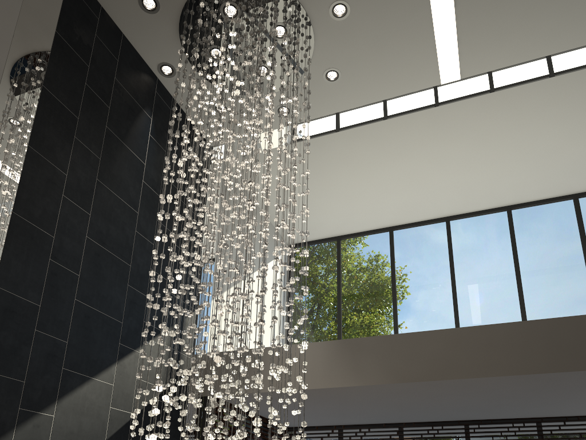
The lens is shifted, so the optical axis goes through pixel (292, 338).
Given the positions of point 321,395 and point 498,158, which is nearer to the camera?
point 321,395

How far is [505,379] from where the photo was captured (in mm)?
4493

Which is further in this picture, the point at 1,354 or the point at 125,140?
the point at 125,140

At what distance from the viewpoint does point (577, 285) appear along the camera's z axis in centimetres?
660

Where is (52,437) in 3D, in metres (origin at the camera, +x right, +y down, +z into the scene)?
(-1.72, 0.71, 3.52)

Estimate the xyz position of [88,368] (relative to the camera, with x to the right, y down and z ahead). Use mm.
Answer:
(-1619, 233, 3905)

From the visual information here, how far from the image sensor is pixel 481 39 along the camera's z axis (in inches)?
186

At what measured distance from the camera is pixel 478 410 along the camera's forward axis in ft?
19.3

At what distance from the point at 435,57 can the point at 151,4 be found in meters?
2.76

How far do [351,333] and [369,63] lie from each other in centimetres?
374

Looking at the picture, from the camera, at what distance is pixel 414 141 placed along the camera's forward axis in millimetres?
6054

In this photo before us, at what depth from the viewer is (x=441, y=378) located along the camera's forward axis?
15.0 ft

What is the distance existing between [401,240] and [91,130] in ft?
16.2

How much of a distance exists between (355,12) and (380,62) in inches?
24.3

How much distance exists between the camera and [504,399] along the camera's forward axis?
5.26 meters

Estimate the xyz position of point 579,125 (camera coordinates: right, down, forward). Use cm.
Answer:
(335, -248, 575)

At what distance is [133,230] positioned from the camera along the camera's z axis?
15.1 ft

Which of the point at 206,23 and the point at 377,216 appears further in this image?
the point at 377,216

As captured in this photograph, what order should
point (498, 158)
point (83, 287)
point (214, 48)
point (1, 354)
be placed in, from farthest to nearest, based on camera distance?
point (498, 158)
point (214, 48)
point (83, 287)
point (1, 354)

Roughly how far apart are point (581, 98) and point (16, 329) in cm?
599

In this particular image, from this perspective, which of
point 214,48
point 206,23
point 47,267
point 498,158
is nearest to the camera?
point 47,267

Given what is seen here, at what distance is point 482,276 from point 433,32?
3.45 metres

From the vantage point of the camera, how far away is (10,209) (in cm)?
338
